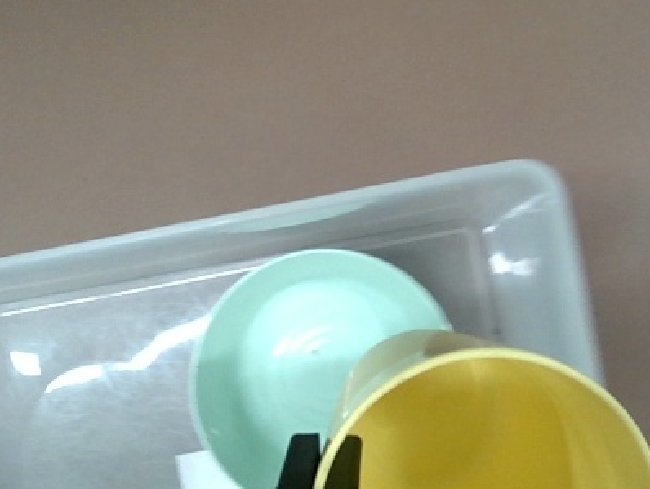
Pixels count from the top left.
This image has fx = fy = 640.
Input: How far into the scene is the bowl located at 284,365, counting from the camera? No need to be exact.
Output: ~32 cm
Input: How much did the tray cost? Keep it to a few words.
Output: Can't tell from the photo.
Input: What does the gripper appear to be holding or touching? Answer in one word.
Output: Cup
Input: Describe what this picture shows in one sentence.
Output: A yellow cup is at the gripper's dark fingertips, above a mint-green bowl in a shiny grey tray on a brown surface.
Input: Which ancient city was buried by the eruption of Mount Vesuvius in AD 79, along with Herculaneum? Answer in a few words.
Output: Pompeii
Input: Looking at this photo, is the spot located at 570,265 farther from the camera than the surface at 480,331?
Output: no
